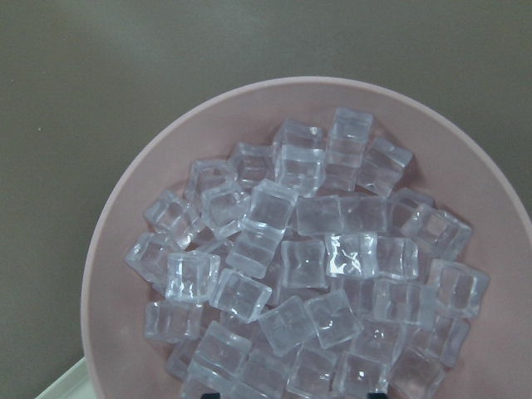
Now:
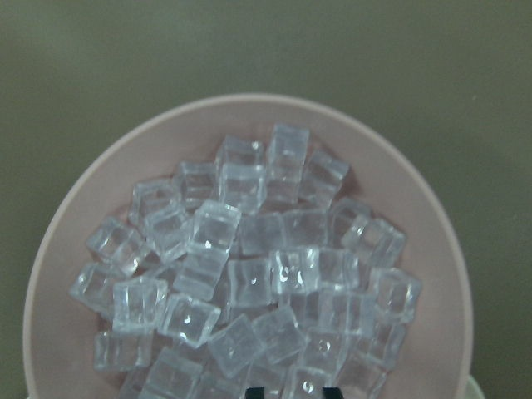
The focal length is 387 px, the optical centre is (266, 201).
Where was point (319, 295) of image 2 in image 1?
[375, 283]
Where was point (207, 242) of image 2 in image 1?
[261, 222]
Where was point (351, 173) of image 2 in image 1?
[414, 162]
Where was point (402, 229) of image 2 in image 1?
[468, 222]
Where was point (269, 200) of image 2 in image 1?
[325, 186]
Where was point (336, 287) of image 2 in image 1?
[393, 276]
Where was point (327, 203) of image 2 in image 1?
[386, 191]
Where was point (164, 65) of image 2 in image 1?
[224, 56]
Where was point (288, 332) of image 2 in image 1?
[341, 317]
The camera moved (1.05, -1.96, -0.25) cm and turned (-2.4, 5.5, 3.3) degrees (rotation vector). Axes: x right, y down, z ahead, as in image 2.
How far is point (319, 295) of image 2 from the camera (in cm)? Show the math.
Match in image 1: (375, 283)
Lens distortion: small
With the camera's turn undone = (375, 283) rotated by (2.4, -5.5, -3.3) degrees = (339, 259)
Shift in y = 259 - 295 = -36 px
Pixels from centre = 259 - 201 = 58 px
Depth = (focal length * move down - pixels from centre * move ahead) / shift = (387 * (-1.96) - 58 * (-0.25)) / (-36) = (-758.52 - (-14.5)) / (-36) = -744.02 / (-36) = 20.7 cm
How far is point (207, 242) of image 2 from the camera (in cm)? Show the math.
Match in image 1: (261, 222)
Lens distortion: small
With the camera's turn undone = (261, 222) rotated by (2.4, -5.5, -3.3) degrees = (224, 207)
Shift in y = 207 - 242 = -35 px
Pixels from centre = 207 - 201 = 6 px
Depth = (focal length * move down - pixels from centre * move ahead) / shift = (387 * (-1.96) - 6 * (-0.25)) / (-35) = (-758.52 - (-1.5)) / (-35) = -757.02 / (-35) = 21.6 cm
